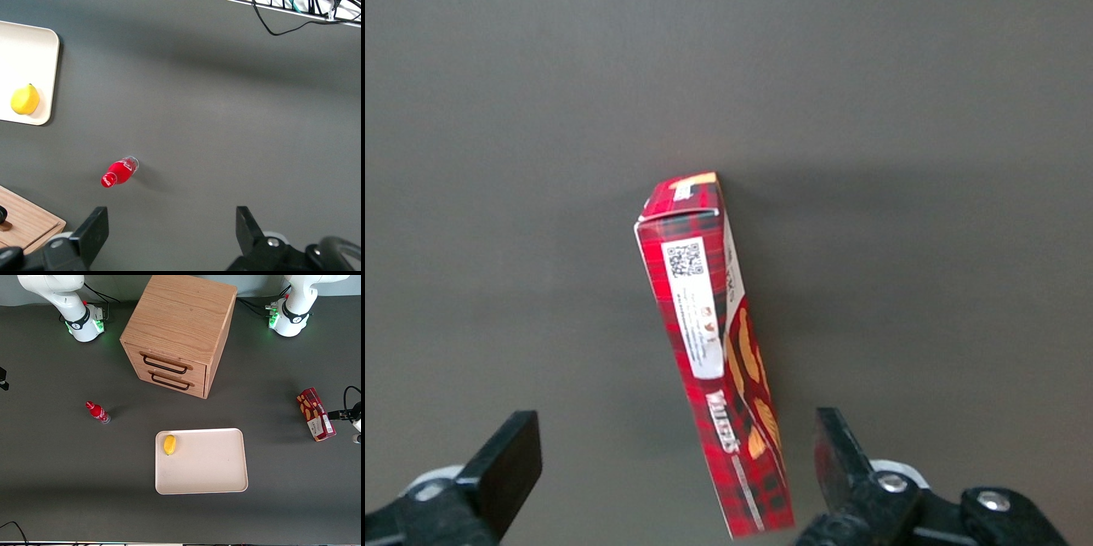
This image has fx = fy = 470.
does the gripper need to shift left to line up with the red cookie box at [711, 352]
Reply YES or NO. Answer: NO
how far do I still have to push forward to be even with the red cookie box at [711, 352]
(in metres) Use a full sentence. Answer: Counting only the direction the gripper points, the red cookie box at [711, 352] is ahead of the jaw tips by 0.078 m.
